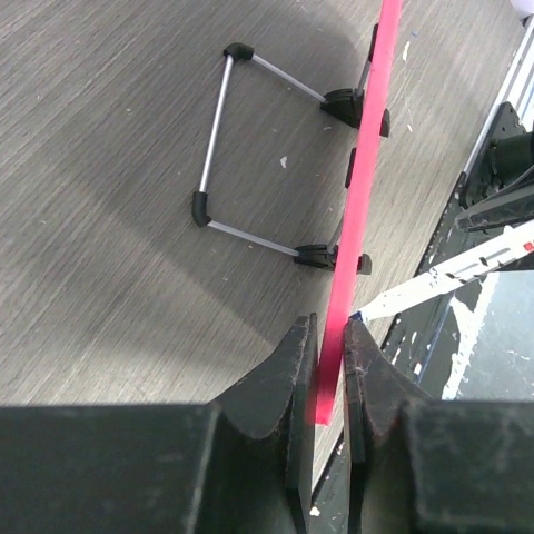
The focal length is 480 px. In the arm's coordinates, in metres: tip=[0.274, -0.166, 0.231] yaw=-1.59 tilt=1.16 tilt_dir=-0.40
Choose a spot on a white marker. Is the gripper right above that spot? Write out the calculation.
White marker: pixel (520, 239)
Going straight down, the gripper lands at: (116, 334)
Offset right in the picture ≈ 0.057 m
Offset up in the picture ≈ 0.030 m
Picture right, in the arm's axes = (cos(yaw), sin(yaw)) = (cos(-1.59), sin(-1.59)) = (-0.019, -1.000)
Picture up, in the arm's axes = (-sin(yaw), cos(yaw)) = (1.000, -0.019)
Move = offset right × picture right + offset up × picture up = 0.057 × (-0.019, -1.000) + 0.030 × (1.000, -0.019) = (0.029, -0.058) m
New position = tip + move = (0.274, -0.166) + (0.029, -0.058) = (0.303, -0.224) m
Distance to move = √(0.029² + (-0.058)²) = 0.065 m
Lined up (within 0.02 m)? 0.065 ≥ 0.02, so no
